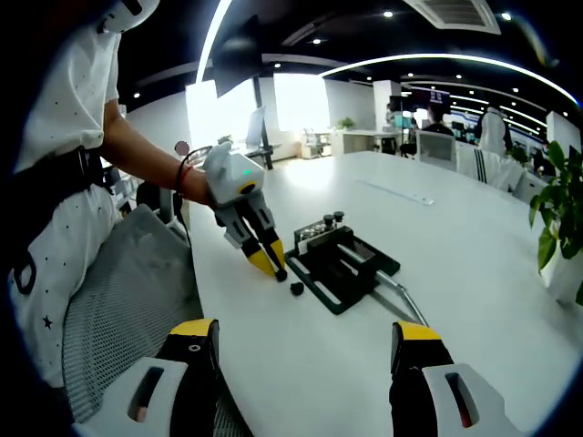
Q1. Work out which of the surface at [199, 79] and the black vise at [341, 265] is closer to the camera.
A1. The black vise at [341, 265].

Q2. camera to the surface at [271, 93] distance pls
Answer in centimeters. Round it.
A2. 379 cm.

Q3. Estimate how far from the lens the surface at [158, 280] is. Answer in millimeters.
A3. 261 mm.

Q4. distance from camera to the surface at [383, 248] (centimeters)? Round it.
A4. 33 cm.

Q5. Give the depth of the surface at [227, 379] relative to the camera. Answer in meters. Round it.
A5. 0.16 m.

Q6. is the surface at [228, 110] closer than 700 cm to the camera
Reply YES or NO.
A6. YES.

